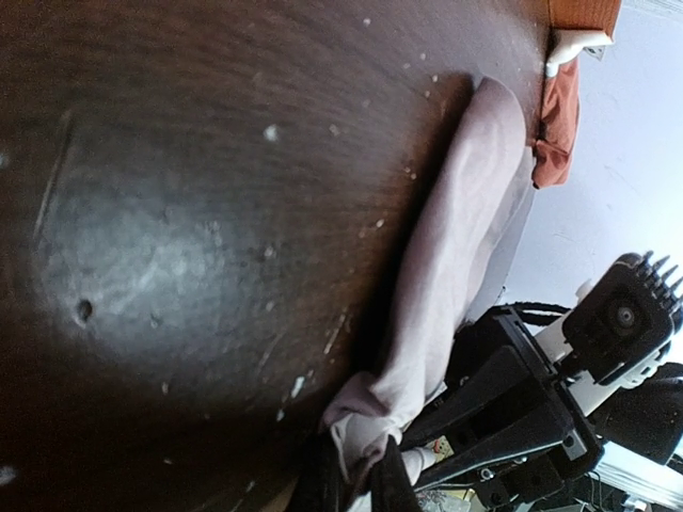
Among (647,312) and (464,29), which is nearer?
(464,29)

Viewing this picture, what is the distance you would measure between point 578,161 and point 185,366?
76.5cm

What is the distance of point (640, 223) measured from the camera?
557 millimetres

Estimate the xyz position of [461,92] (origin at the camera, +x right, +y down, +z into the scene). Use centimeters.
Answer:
(3.1, -4.9, 8.9)

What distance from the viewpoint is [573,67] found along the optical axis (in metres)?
0.259

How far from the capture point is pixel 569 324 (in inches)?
5.13

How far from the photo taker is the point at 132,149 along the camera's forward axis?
27 millimetres

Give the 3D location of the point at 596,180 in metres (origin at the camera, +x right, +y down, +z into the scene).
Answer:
(0.487, -0.171, 0.589)

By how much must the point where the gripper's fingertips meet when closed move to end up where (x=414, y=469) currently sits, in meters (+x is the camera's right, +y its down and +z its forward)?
(0.020, 0.016, 0.013)

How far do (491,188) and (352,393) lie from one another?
0.073 m

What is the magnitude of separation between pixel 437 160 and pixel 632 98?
0.745 metres

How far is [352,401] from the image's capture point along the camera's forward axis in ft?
0.286

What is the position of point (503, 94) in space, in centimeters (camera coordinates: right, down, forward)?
(4.6, -5.2, 9.4)

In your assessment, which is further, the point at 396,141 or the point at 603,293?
the point at 603,293

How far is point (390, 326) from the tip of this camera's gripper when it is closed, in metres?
0.038

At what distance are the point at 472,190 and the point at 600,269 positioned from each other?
70.8 centimetres

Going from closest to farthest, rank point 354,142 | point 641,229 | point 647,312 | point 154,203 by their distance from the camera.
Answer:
point 154,203 → point 354,142 → point 647,312 → point 641,229

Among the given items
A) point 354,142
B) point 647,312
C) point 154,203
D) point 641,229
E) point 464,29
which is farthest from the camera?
point 641,229

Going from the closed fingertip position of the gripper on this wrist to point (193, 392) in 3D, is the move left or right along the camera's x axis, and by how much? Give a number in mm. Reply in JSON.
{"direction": "left", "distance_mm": 23}

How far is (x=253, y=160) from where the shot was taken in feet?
0.130

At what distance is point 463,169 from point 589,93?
719mm

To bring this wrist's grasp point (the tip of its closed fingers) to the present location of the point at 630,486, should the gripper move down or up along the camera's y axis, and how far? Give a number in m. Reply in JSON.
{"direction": "down", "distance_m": 0.456}

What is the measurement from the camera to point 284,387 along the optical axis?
66mm

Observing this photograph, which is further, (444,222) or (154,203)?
(444,222)

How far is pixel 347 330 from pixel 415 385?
29 millimetres

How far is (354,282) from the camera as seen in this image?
76mm

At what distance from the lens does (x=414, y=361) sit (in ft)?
0.299
